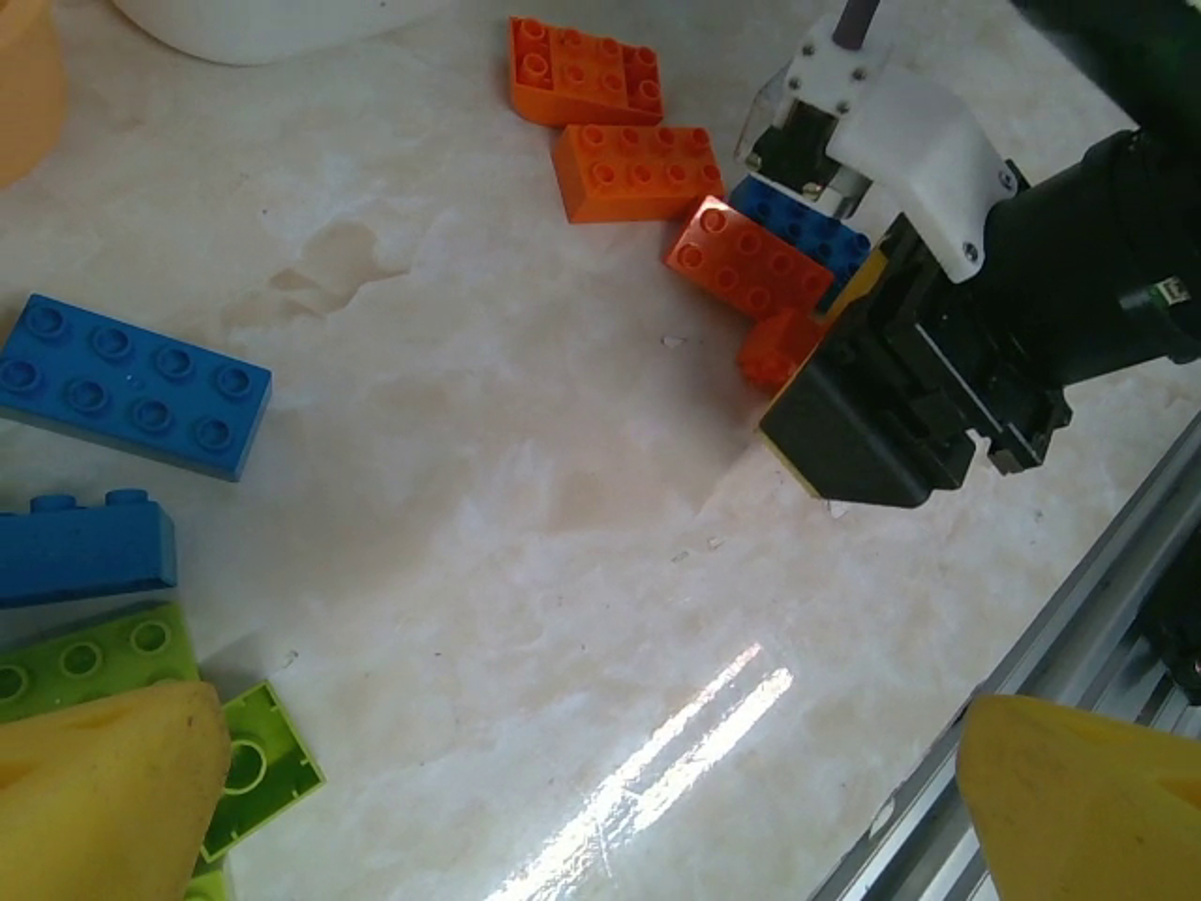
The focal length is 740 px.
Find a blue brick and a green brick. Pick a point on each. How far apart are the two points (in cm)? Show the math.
Blue brick: at (89, 376), depth: about 19.4 cm
Green brick: at (273, 770), depth: about 19.1 cm
Difference across the image: about 11.5 cm
Depth difference = 19.4 - 19.1 = 0.3 cm
Total distance = sqrt(difference across the image^2 + depth difference^2) = sqrt(11.5^2 + 0.3^2) = 11.5 cm
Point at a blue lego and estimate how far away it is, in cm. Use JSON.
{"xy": [819, 235], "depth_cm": 31.3}
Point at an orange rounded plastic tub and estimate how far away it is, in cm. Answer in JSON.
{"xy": [30, 55], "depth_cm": 17.9}
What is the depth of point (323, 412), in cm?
23.7
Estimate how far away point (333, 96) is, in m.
0.264
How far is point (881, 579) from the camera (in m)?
0.306
